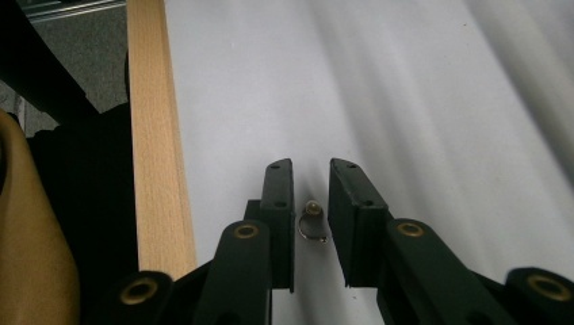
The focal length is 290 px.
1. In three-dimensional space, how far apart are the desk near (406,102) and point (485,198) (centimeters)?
Around 4.8 centimeters.
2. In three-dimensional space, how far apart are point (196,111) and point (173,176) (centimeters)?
Around 3.4 centimeters.
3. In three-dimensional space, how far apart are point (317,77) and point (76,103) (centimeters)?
Around 37.7 centimeters.
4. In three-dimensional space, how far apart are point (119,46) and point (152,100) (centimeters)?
Around 102.5 centimeters.
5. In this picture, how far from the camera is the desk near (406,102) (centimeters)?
It's about 12.5 centimeters away.
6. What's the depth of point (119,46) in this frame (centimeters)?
Around 98.1 centimeters.
